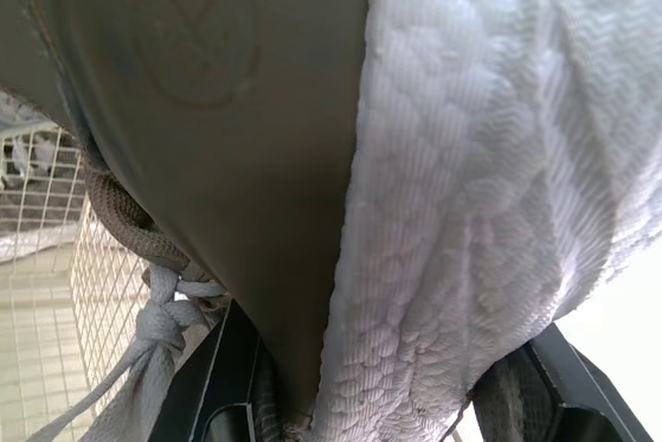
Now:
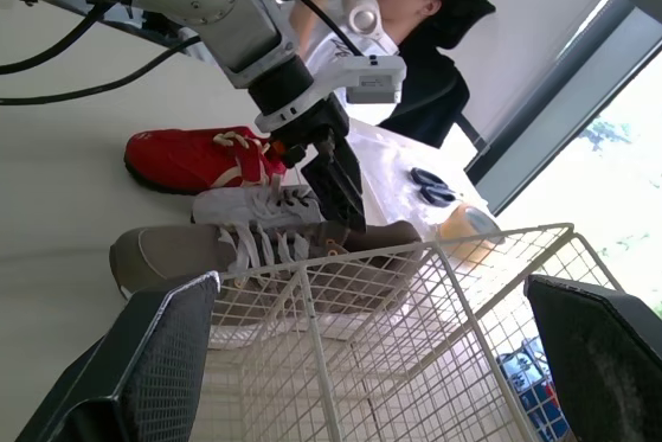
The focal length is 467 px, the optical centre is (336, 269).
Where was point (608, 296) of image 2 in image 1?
on the gripper
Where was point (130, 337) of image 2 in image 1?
on the gripper
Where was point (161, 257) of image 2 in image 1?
out of view
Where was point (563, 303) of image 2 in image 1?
on the gripper
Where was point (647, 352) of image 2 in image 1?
on the gripper
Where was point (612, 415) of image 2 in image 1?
on the gripper
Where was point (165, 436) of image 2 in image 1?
on the gripper
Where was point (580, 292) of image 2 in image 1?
on the gripper
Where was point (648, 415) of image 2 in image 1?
on the gripper
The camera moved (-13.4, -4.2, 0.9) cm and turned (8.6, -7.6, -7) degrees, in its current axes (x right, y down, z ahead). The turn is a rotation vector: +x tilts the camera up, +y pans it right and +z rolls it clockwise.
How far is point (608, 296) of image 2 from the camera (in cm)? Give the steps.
Match in image 1: it moves with the camera, so can't triangulate
Depth by eye ≈ 7.6 cm
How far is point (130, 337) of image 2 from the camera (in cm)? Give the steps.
Match in image 1: it moves with the camera, so can't triangulate
Depth by eye ≈ 6.8 cm
